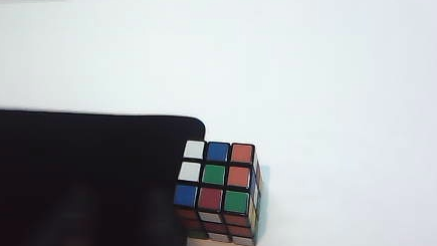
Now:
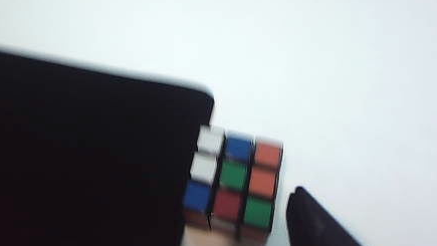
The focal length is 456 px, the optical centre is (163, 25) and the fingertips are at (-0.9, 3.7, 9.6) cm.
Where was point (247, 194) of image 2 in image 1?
[227, 187]
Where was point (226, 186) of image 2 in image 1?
[209, 184]
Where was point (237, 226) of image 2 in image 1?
[221, 216]
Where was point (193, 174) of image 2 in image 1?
[180, 178]
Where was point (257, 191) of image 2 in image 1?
[234, 183]
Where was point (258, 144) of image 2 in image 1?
[234, 146]
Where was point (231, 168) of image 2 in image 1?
[212, 169]
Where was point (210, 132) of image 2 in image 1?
[194, 144]
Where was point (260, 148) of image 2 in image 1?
[235, 149]
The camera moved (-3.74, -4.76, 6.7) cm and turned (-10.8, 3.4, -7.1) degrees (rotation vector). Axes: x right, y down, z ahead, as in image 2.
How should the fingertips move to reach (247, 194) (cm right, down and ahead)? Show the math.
Same point in image 1: (227, 187)
Lens distortion: small
Corrected for the turn = (227, 187) rotated by (10.8, -3.4, 7.1) degrees = (183, 99)
Shift in y = 99 - 194 = -95 px
Pixels from centre = 99 - 25 = 74 px
Depth = (focal length * move down - pixels from centre * move ahead) / shift = (456 * (-4.76) - 74 * 6.7) / (-95) = (-2170.56 - 495.8) / (-95) = -2666.36 / (-95) = 28.1 cm
Right of the camera = (x - centre x) * depth / focal length = (247 - 163) * 28.1 / 456 = 5.2 cm
Down from the camera = (y - centre y) * depth / focal length = (194 - 25) * 28.1 / 456 = 10.4 cm
Offset = (right, down, depth) - fingertips = (5.2, 10.4, 28.1) - (-0.9, 3.7, 9.6) = (6.1, 6.7, 18.5) cm
Between the fingers? no
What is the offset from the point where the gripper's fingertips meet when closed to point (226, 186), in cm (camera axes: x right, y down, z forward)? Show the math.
Same point in image 1: (209, 184)
Lens distortion: small
Corrected for the turn = (209, 184) rotated by (10.8, -3.4, 7.1) degrees = (166, 95)
Shift in y = 95 - 186 = -91 px
Pixels from centre = 95 - 25 = 70 px
Depth = (focal length * move down - pixels from centre * move ahead) / shift = (456 * (-4.76) - 70 * 6.7) / (-91) = (-2170.56 - 469) / (-91) = -2639.56 / (-91) = 29.0 cm
Right of the camera = (x - centre x) * depth / focal length = (226 - 163) * 29.0 / 456 = 4.0 cm
Down from the camera = (y - centre y) * depth / focal length = (186 - 25) * 29.0 / 456 = 10.2 cm
Offset = (right, down, depth) - fingertips = (4.0, 10.2, 29.0) - (-0.9, 3.7, 9.6) = (4.9, 6.5, 19.4) cm
Between the fingers? no
